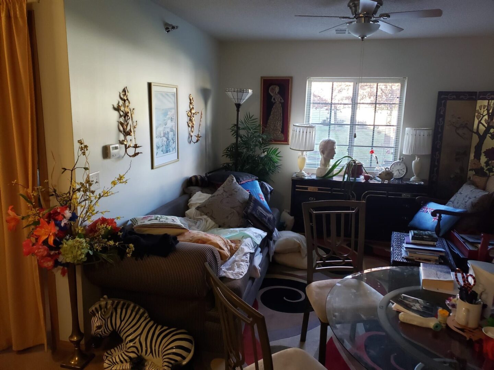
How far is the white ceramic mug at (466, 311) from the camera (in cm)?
152.1
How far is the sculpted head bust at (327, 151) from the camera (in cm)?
451.6
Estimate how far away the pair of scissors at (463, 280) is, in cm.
157.6
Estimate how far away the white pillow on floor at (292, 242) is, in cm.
369.7
